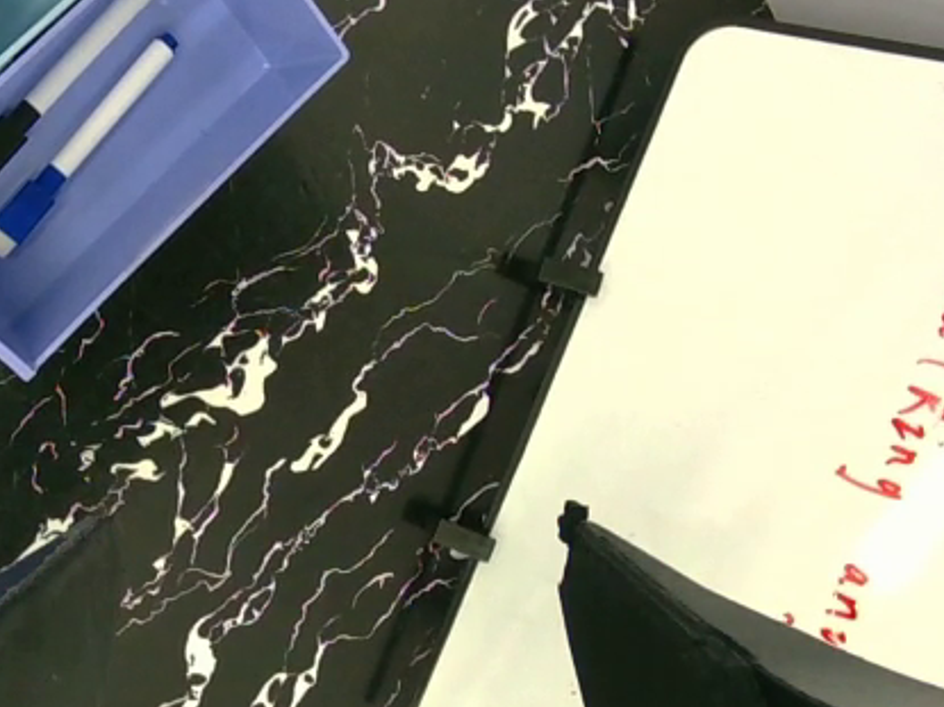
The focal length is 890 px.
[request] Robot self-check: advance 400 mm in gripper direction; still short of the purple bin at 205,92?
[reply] No
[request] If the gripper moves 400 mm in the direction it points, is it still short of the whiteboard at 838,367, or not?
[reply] No
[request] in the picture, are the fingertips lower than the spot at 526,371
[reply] Yes.
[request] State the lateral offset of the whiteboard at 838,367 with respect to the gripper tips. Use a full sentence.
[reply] Taken left-right from the claw, the whiteboard at 838,367 is located 229 mm to the right.
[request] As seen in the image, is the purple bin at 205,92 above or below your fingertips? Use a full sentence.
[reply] In the image, the purple bin at 205,92 is above the fingertips.
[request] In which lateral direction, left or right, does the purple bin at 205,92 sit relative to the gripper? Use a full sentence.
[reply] Relative to the end effector, the purple bin at 205,92 falls on the left.
